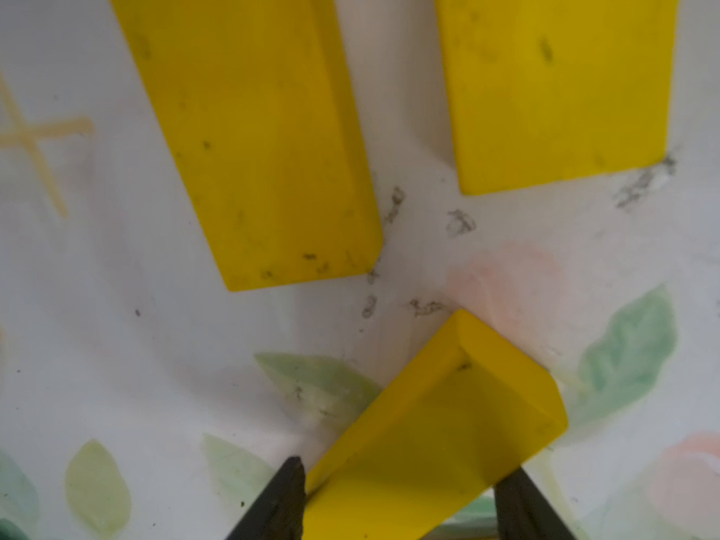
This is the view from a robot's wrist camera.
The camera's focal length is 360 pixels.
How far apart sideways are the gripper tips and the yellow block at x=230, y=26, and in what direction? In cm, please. Left 2.5 centimetres
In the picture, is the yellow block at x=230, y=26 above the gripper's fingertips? Yes
